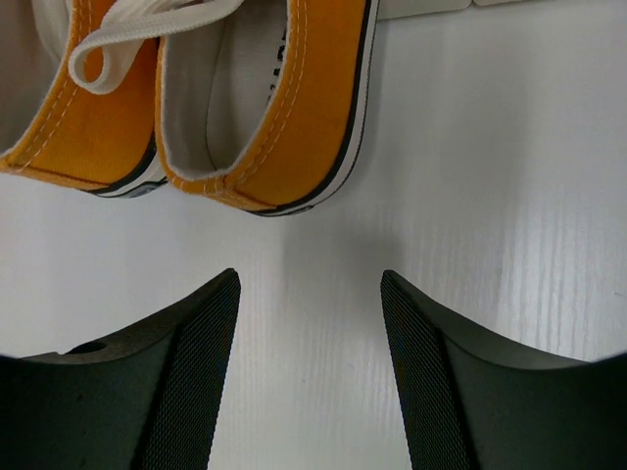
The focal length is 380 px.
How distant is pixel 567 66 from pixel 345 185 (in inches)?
4.42

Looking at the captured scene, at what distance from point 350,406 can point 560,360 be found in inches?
5.98

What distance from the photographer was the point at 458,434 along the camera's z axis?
0.075 m

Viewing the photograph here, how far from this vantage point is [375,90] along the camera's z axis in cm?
19.0

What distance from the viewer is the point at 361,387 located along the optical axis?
0.655 ft

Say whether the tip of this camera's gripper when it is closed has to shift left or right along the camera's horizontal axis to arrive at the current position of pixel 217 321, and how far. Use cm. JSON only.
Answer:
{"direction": "left", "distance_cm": 2.8}

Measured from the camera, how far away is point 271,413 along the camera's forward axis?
21.3 cm

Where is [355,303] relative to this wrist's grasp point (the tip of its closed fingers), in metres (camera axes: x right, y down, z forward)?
(0.023, 0.017, 0.049)

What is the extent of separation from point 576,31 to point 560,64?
0.047 ft

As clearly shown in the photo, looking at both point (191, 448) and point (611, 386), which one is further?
point (191, 448)

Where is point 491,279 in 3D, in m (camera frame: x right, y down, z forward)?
(0.084, 0.021, 0.181)

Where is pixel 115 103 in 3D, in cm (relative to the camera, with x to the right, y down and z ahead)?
(-6.9, -4.6, 13.2)

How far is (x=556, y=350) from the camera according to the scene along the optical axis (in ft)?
0.575

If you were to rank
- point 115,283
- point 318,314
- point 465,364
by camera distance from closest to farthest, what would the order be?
1. point 465,364
2. point 318,314
3. point 115,283

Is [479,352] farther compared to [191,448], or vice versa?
[191,448]

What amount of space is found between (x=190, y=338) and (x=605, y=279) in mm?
177

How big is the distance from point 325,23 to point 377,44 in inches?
2.97

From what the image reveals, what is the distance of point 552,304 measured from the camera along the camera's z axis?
0.574ft

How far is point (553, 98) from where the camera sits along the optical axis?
171 mm

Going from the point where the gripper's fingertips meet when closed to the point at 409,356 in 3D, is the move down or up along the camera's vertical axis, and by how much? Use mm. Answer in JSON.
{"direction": "down", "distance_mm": 18}

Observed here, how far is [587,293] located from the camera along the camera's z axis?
0.171 metres

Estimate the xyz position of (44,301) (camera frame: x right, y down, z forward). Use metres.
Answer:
(-0.178, 0.044, 0.250)

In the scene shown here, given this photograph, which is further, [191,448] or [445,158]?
[445,158]

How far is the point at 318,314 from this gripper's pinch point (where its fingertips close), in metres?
0.059

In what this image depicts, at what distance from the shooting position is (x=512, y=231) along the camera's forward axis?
178 mm

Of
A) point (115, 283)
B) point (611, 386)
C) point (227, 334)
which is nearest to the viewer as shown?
point (611, 386)

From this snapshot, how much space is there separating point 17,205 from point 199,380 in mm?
230
